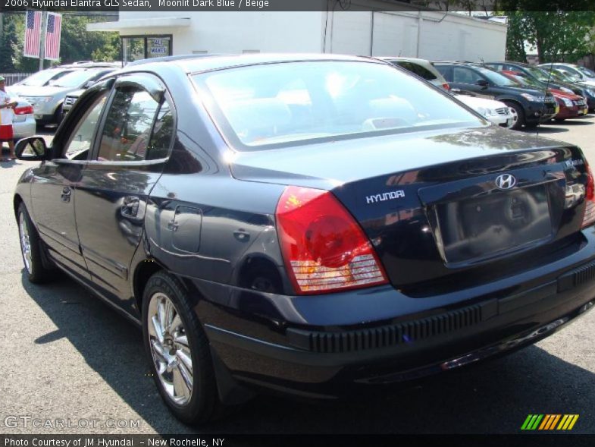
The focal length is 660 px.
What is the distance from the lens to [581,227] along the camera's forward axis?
3131 millimetres

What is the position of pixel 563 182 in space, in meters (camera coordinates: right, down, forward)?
(1.21, -0.19, 2.99)

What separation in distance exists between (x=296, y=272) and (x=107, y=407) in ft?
5.05

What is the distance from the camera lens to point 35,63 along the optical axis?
5731 centimetres

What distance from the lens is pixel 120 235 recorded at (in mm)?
3442

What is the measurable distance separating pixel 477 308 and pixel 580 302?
75cm

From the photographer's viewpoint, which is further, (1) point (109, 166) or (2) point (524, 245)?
(1) point (109, 166)

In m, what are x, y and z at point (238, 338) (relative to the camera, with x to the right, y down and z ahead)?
(-0.23, 0.45, 2.60)

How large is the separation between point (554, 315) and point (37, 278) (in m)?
4.00

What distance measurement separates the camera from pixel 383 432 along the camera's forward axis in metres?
3.05

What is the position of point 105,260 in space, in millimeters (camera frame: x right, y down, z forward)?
(-1077, 209, 3694)

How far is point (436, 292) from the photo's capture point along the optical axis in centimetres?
253

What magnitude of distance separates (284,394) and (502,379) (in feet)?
4.88

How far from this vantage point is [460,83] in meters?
16.8

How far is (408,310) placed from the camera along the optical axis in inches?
96.0

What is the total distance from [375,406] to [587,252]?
49.4 inches

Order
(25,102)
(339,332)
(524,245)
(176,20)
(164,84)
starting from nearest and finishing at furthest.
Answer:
(339,332)
(524,245)
(164,84)
(25,102)
(176,20)

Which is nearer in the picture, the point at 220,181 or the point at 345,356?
the point at 345,356

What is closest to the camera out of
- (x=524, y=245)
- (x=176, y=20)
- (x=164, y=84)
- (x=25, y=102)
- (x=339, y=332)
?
(x=339, y=332)

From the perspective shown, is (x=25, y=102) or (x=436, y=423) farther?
(x=25, y=102)

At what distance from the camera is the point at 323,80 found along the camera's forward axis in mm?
3647

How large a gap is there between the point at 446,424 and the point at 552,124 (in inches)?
699

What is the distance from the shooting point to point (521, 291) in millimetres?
2705
